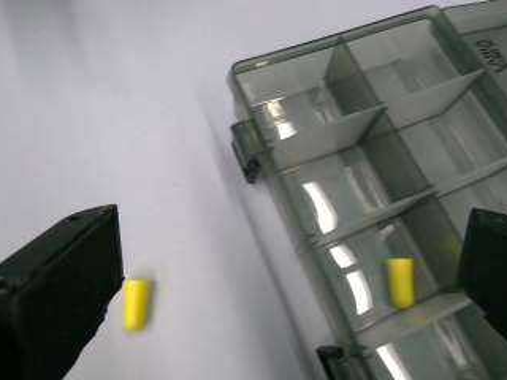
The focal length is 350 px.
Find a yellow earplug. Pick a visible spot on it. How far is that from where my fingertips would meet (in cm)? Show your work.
Where the fingertips would meet: pixel (281, 216), depth ~ 11.2 cm
Yellow earplug: pixel (401, 265), depth ~ 17.7 cm
Forward = object depth - fingertip depth = 17.7 - 11.2 = 6.5 cm
Right of the fingertips ~ 6.8 cm
Down from the fingertips ~ 3.0 cm
Straight-line distance = sqrt(forward**2 + right**2 + down**2) = sqrt(6.5**2 + 6.8**2 + 3.0**2) = 9.9 cm
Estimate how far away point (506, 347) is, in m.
0.148
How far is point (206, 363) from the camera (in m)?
0.168
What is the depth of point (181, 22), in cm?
23.6
